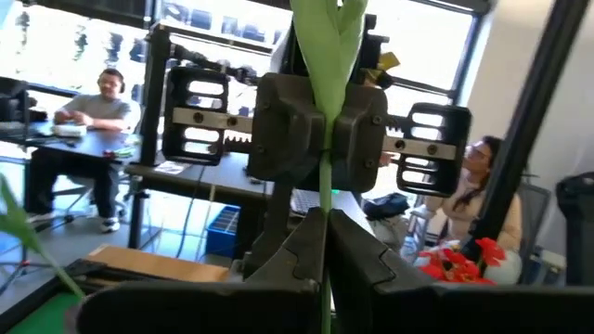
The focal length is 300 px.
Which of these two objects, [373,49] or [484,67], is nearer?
[373,49]

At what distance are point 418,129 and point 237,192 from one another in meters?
0.71

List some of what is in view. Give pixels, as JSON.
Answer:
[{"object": "green stem", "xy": [325, 199]}]

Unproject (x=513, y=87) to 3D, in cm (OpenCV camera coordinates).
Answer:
(201.6, -77.9, 281.0)

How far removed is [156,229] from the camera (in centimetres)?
239.6

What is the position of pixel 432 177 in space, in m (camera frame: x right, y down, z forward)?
(0.083, 0.005, 0.188)

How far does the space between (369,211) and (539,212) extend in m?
1.55

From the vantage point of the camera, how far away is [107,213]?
2.29 meters

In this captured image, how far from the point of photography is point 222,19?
292.6 centimetres

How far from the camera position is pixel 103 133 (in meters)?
2.05

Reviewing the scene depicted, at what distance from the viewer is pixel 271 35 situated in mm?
2961

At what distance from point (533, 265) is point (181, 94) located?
1975mm

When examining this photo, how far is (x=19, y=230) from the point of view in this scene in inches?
13.66

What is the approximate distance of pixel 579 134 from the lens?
8.513 feet

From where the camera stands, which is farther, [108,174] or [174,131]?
[108,174]

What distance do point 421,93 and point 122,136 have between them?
111.31 inches

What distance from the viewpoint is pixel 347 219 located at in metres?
0.09

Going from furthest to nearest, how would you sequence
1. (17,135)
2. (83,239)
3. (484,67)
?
(484,67)
(83,239)
(17,135)
